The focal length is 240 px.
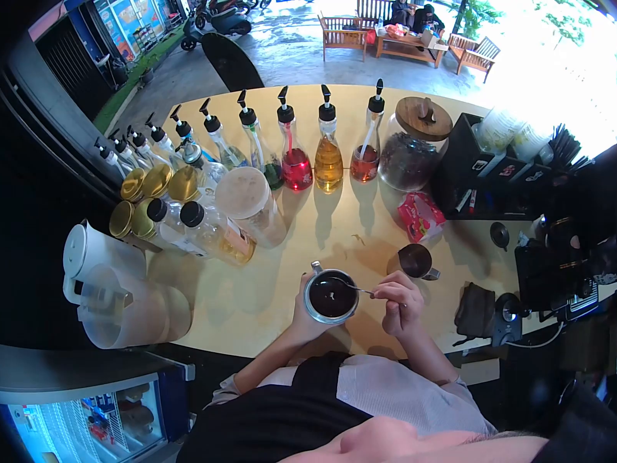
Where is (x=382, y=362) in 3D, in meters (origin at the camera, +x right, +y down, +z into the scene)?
(0.113, 0.203, 0.315)

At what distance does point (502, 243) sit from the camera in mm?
504

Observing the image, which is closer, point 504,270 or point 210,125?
point 210,125

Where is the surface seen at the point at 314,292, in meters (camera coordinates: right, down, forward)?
(0.009, 0.096, 0.367)

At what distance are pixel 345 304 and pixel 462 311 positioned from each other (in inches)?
13.63

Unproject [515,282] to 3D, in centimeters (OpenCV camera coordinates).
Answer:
(58.1, 13.9, 46.5)

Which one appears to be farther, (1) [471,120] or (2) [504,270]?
(2) [504,270]

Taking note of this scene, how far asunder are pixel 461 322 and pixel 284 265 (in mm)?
453

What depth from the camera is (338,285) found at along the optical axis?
1.210 ft

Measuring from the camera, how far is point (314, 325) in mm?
379

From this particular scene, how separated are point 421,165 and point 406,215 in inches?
5.01

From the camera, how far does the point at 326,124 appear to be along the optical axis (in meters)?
0.400

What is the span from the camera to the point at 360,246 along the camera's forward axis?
1.773 feet

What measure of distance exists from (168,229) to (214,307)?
21.4cm

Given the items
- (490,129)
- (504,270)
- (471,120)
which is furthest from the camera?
(504,270)

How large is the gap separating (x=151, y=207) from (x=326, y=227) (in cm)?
38.5

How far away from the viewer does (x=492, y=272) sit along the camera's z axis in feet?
1.581

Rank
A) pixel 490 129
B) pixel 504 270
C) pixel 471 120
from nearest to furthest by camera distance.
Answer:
pixel 490 129 → pixel 471 120 → pixel 504 270

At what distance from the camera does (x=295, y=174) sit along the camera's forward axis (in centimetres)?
53.9

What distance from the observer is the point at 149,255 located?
57.4 cm

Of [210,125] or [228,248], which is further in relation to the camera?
[228,248]

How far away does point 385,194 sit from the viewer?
579 millimetres

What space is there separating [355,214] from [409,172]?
0.168 meters
